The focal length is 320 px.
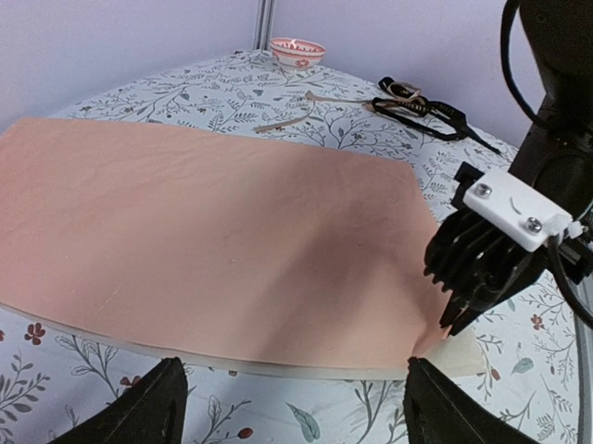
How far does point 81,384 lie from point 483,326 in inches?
11.15

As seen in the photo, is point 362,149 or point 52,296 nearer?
point 52,296

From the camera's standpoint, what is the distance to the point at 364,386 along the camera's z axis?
0.552 ft

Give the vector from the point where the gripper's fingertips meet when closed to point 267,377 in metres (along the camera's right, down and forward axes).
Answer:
(-0.016, 0.040, 0.072)

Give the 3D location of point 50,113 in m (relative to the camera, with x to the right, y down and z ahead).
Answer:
(-0.375, -0.161, 0.369)

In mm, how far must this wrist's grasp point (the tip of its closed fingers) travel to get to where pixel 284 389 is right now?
82

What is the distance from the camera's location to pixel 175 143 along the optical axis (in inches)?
12.95

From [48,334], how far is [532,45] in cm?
29.9

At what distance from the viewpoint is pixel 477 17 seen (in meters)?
0.486

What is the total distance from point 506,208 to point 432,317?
13.9 centimetres

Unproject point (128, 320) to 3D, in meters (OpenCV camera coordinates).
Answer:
(-0.104, 0.065, 0.174)

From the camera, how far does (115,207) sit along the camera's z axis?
243 millimetres

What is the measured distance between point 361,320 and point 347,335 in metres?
0.016

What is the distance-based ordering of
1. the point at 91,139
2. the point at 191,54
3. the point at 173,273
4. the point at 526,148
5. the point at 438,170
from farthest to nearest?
the point at 191,54
the point at 438,170
the point at 91,139
the point at 173,273
the point at 526,148

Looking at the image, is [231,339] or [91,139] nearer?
[231,339]

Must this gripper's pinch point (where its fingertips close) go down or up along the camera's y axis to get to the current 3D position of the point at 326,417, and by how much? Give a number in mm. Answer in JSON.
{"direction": "down", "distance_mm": 60}

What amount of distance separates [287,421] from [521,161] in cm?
20.1

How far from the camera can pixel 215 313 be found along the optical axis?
19.1 cm

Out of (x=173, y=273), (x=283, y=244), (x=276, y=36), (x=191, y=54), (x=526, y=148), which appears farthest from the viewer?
(x=276, y=36)

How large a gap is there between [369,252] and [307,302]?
0.245 feet

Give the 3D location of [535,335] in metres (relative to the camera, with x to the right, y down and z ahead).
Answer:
(0.210, 0.102, 0.206)

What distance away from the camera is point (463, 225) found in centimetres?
10.0

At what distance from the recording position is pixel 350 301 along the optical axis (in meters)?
0.214

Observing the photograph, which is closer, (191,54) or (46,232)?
(46,232)

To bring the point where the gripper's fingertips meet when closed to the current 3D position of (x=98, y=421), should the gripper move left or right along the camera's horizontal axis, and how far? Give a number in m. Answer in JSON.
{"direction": "left", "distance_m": 0.046}

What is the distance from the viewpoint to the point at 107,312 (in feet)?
0.571

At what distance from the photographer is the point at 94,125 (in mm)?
341
